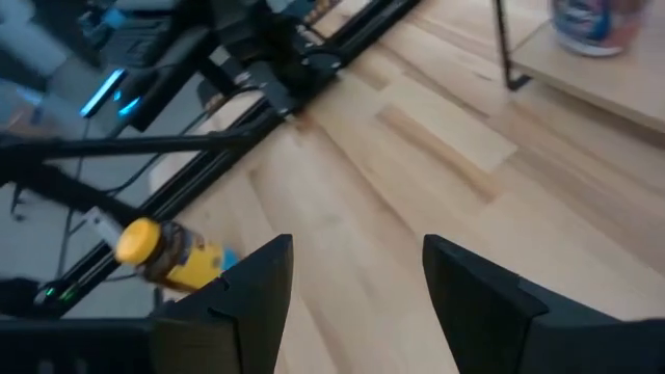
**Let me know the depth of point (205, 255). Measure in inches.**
15.3

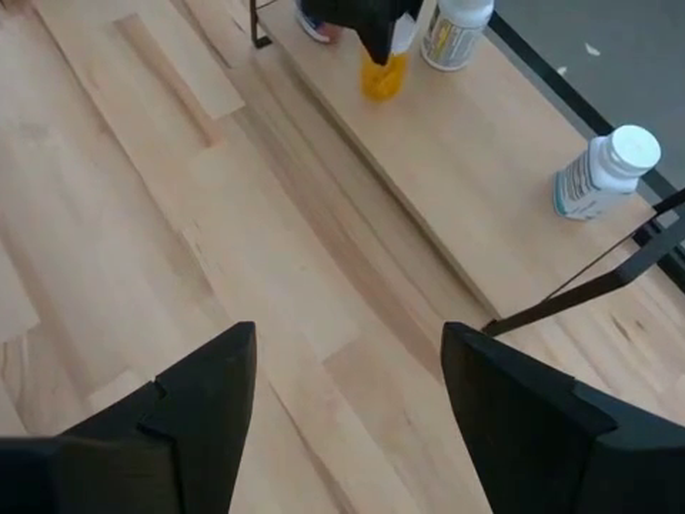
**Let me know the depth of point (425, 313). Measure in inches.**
17.2

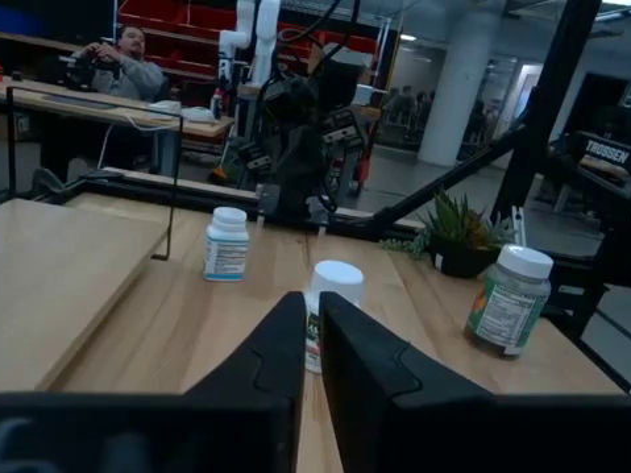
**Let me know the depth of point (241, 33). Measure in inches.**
89.5

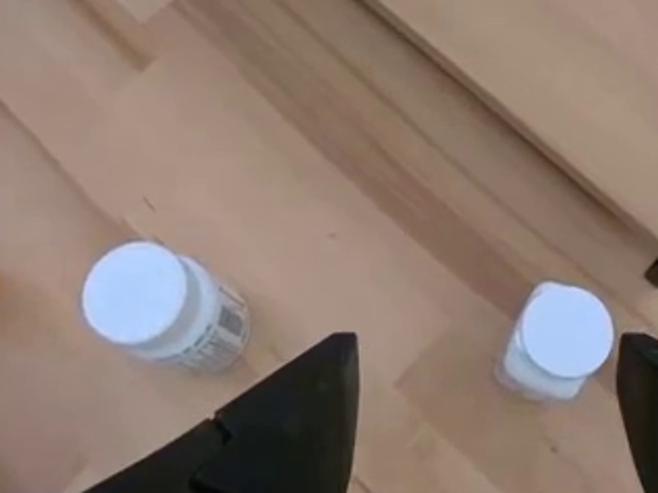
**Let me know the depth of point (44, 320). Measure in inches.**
15.5

